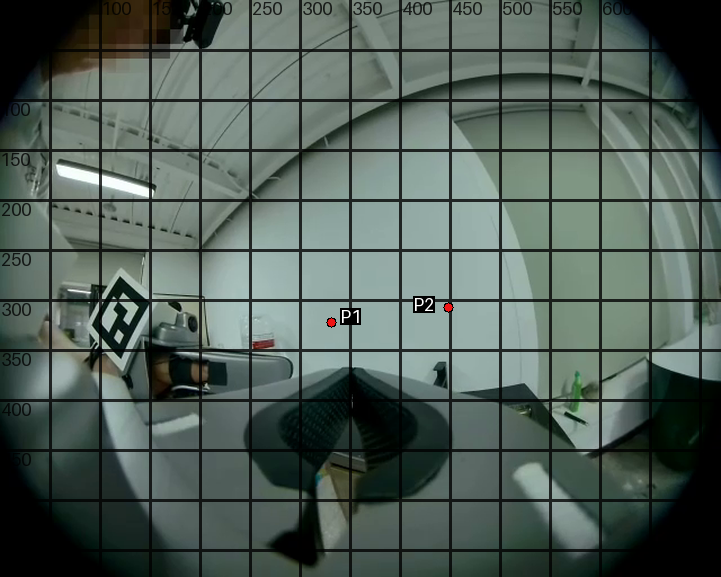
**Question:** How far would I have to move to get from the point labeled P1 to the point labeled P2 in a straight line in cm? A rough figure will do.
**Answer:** 71 cm.

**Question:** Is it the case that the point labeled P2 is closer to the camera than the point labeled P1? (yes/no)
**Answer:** Yes.

